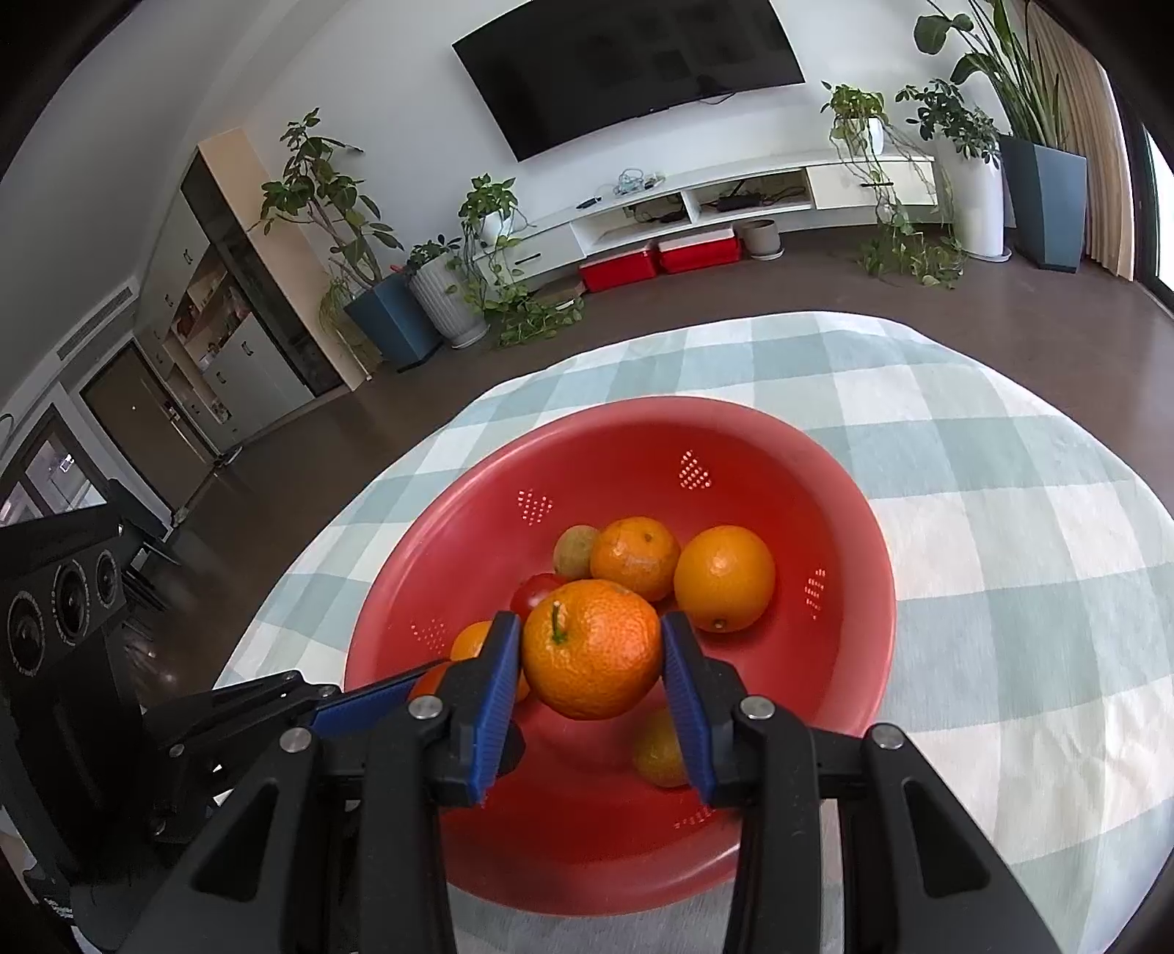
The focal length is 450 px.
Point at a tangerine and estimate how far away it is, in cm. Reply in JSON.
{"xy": [593, 646], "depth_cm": 10.8}
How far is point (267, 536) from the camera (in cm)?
190.6
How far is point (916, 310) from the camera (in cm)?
102.5
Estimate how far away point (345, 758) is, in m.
0.066
